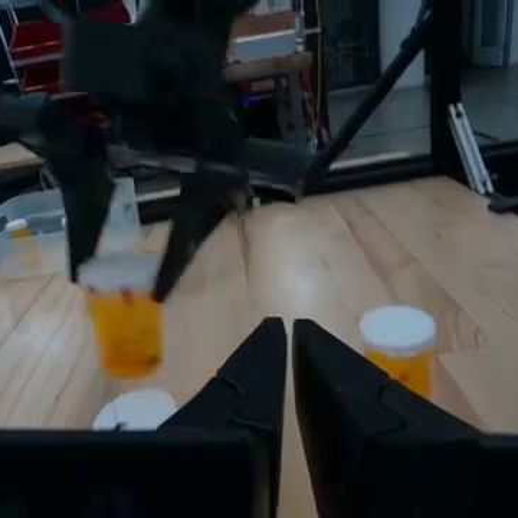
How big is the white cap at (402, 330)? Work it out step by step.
True size ≈ 4.4 cm
Edge pixels: (361, 330), (436, 330)
Apparent size = 436 - 361 = 75 px
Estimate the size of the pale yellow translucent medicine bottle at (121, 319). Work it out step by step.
True size ≈ 7.4 cm
Edge pixels: (116, 253), (127, 378)
Apparent size = sqrt((127 - 116)^2 + (378 - 253)^2) = 125 px
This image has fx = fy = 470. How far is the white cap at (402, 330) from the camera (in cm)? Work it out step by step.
Depth = focal length * true size / apparent size = 470 * 4.4 / 75 = 27.6 cm
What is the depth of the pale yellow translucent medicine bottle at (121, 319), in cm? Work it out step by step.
Depth = focal length * true size / apparent size = 470 * 7.4 / 125 = 27.8 cm
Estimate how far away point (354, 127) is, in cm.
73.5
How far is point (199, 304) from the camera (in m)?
0.483
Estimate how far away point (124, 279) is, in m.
0.254
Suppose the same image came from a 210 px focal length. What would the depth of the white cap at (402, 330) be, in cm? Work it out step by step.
Depth = focal length * true size / apparent size = 210 * 4.4 / 75 = 12.3 cm
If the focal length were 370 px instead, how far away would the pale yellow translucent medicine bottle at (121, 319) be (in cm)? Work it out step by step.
Depth = focal length * true size / apparent size = 370 * 7.4 / 125 = 21.9 cm
